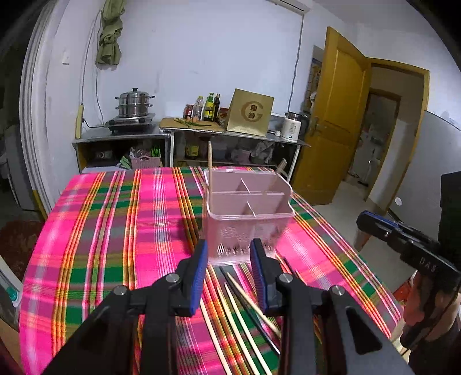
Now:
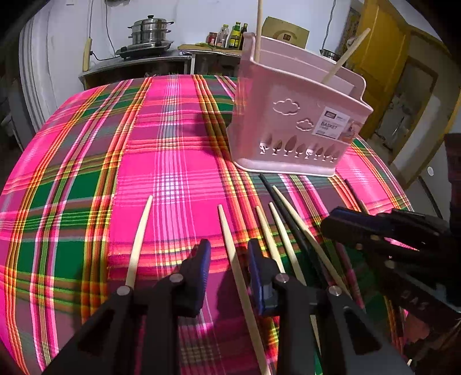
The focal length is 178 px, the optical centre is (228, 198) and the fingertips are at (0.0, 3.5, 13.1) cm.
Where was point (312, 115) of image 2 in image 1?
[246, 232]
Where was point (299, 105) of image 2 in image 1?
[236, 230]
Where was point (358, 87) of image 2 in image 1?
[287, 194]
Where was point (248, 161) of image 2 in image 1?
[212, 259]
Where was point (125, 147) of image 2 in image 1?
[135, 249]
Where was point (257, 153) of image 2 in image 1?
[216, 255]
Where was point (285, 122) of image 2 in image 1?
[229, 239]
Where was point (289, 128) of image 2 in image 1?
[233, 241]
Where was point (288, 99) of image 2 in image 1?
[229, 229]
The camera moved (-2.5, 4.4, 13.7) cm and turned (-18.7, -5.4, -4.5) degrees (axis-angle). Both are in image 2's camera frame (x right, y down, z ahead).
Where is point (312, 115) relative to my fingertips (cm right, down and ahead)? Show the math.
Match in image 1: (246, 232)
Lens distortion: too large to triangulate
Depth ≈ 14.0 cm
Right of the camera ≈ 7.9 cm
Down from the camera ≈ -7.7 cm
Offset = (right, down, depth) - fingertips = (7.9, -7.7, 14.0) - (0.0, 3.5, 13.1) = (7.9, -11.2, 0.9) cm
Between the fingers? no
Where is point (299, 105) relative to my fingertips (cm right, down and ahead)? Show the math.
Match in image 1: (236, 230)
Lens distortion: too large to triangulate
Depth ≈ 13.1 cm
Right of the camera ≈ 6.3 cm
Down from the camera ≈ -8.1 cm
Offset = (right, down, depth) - fingertips = (6.3, -8.1, 13.1) - (0.0, 3.5, 13.1) = (6.3, -11.6, 0.0) cm
Between the fingers? no
